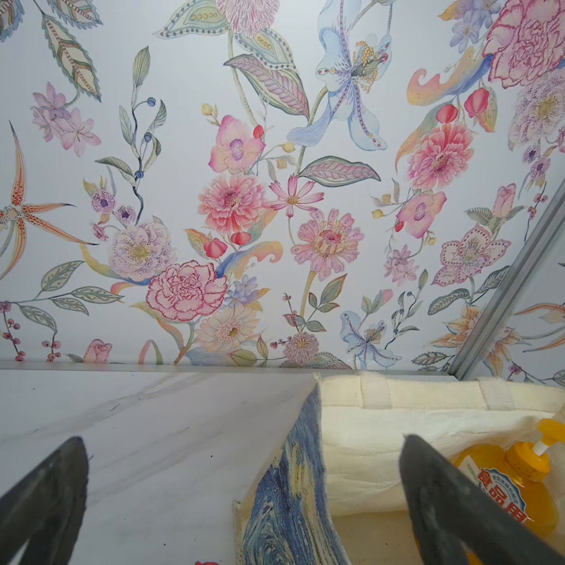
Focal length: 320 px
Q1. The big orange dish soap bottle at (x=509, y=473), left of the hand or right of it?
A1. Right.

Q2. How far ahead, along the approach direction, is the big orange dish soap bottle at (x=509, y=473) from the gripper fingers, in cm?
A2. 16.3cm.

